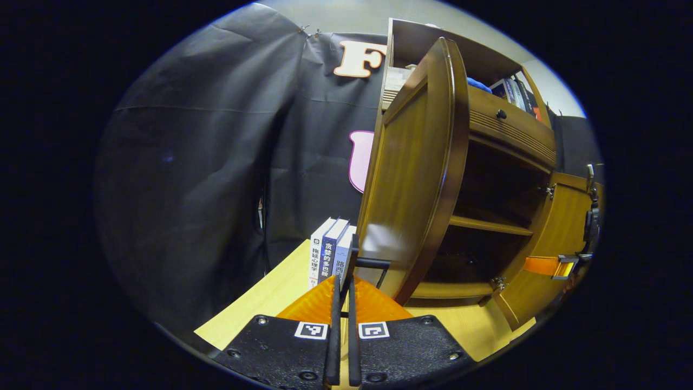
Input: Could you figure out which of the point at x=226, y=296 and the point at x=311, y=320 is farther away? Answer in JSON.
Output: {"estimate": "point at x=226, y=296"}
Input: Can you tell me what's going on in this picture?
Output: A fisheye view shows a black gripper with orange parts in front of a brown wooden cabinet with its doors open, with a few books standing nearby and a black cloth hanging behind.
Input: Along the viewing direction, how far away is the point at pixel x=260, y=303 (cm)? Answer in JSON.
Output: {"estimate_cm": 36.6}
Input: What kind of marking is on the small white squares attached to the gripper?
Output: Black-and-white square tag patterns
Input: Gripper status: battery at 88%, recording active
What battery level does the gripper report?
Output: The gripper reports a battery level of 88%.
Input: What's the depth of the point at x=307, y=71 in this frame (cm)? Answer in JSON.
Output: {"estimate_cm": 58.0}
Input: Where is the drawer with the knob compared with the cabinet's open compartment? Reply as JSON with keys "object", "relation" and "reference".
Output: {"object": "drawer", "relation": "above", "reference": "open compartment"}
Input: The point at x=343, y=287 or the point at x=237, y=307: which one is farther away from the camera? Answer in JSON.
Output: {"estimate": "point at x=237, y=307"}
